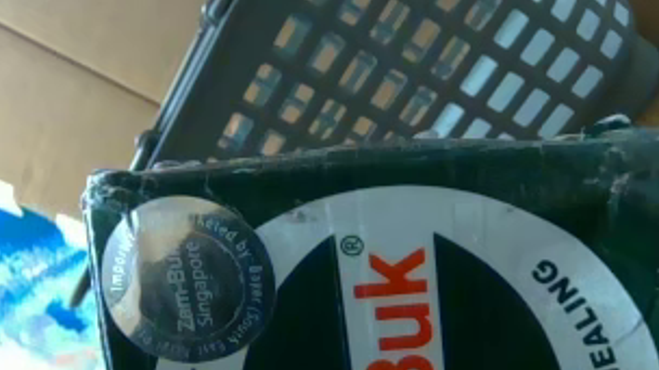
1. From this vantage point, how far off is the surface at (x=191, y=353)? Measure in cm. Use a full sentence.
Seen from the camera, the surface at (x=191, y=353) lies at a depth of 6.9 cm.
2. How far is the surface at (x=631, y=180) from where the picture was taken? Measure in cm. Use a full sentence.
In camera coordinates, the surface at (x=631, y=180) has a depth of 6.3 cm.
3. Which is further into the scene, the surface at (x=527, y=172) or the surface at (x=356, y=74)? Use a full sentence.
Comparing the surface at (x=356, y=74) and the surface at (x=527, y=172), the more distant object is the surface at (x=356, y=74).
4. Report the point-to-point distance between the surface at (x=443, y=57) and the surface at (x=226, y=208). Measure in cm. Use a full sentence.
The distance separating the surface at (x=443, y=57) and the surface at (x=226, y=208) is roughly 37.7 cm.
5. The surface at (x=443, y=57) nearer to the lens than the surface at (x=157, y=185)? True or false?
False
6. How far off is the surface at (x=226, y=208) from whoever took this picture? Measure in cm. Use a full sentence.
In camera coordinates, the surface at (x=226, y=208) has a depth of 6.8 cm.
